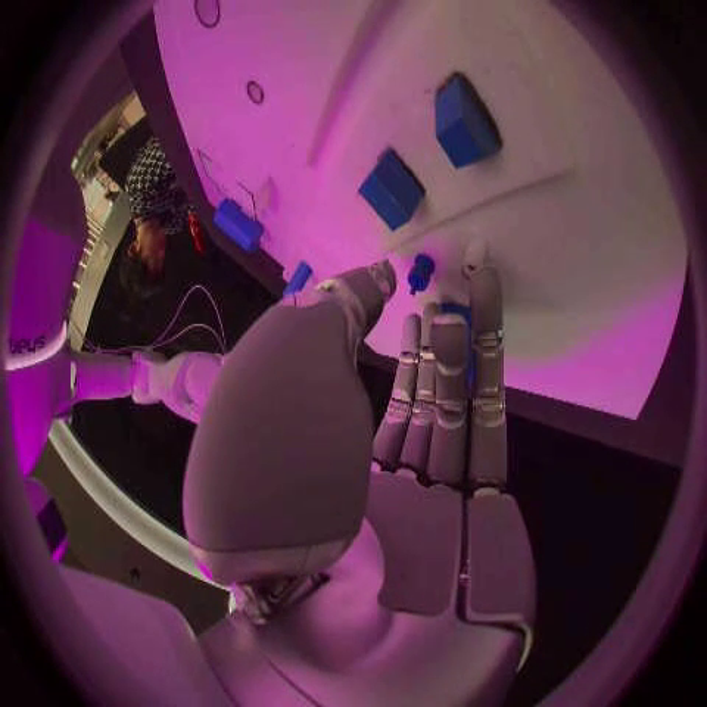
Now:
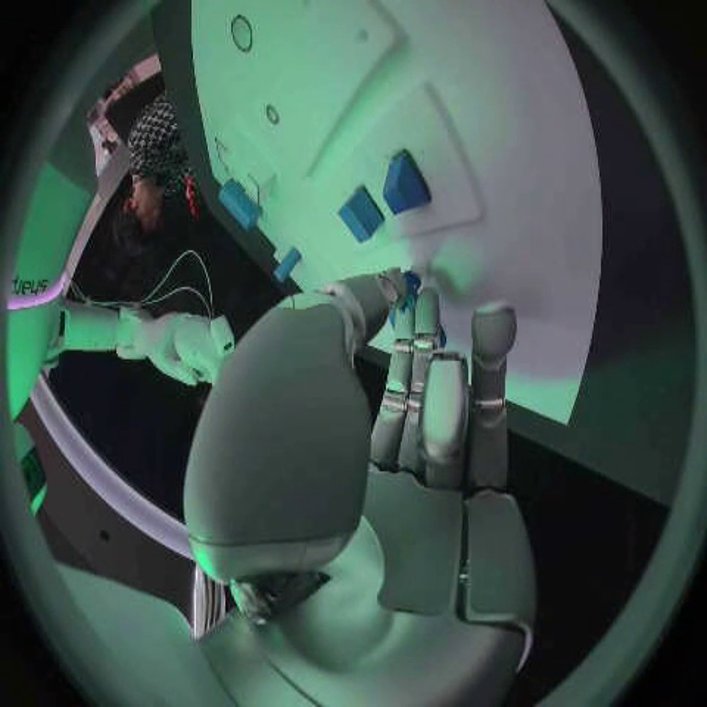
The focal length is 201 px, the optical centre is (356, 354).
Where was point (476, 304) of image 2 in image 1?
[549, 292]
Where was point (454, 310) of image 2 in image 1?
[517, 303]
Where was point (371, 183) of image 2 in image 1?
[405, 139]
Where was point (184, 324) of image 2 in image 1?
[195, 363]
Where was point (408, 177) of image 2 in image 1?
[468, 111]
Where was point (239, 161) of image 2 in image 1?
[227, 171]
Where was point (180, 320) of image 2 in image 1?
[191, 359]
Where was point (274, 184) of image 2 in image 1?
[271, 189]
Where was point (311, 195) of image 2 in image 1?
[317, 187]
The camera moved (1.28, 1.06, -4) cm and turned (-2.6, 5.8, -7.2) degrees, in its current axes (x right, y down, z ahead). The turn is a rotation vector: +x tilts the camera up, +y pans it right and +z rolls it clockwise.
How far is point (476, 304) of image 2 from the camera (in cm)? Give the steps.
In image 1: (549, 292)
Lens distortion: too large to triangulate
Depth: about 12.2 cm
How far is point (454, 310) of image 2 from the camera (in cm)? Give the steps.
In image 1: (517, 303)
Lens distortion: too large to triangulate
Depth: about 14.4 cm
